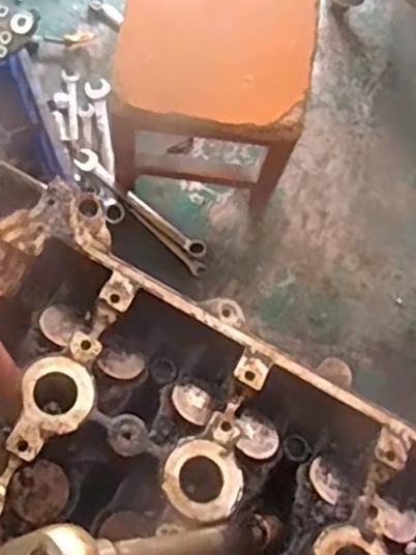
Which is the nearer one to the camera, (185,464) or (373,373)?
(185,464)

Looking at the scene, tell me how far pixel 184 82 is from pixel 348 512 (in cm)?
52.9

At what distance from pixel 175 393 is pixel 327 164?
68.5 centimetres

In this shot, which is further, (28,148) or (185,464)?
(28,148)

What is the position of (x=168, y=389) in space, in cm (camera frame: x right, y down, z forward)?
(-2.3, 6.4, 39.0)

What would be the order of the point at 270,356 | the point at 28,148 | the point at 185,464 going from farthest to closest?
the point at 28,148
the point at 270,356
the point at 185,464

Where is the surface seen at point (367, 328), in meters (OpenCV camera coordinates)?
(0.213, 0.068, 0.940)

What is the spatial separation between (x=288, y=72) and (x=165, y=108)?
0.15 meters

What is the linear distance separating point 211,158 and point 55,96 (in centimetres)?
24.7

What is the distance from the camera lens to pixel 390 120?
103.9 centimetres

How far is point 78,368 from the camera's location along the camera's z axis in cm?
36.2

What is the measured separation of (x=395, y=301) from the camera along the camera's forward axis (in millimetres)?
959

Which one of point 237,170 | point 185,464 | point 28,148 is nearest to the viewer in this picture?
point 185,464

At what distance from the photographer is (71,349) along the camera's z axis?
36.4cm

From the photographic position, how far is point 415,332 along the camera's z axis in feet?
3.12

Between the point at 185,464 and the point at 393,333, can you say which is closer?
the point at 185,464

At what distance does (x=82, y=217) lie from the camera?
0.40m

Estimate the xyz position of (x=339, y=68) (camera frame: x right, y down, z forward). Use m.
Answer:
(0.200, -0.320, 1.048)

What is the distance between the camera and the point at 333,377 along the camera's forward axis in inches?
15.85

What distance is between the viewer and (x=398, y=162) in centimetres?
102.8

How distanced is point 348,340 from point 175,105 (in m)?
0.40

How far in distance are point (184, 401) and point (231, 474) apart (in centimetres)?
5.0

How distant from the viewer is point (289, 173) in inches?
39.56
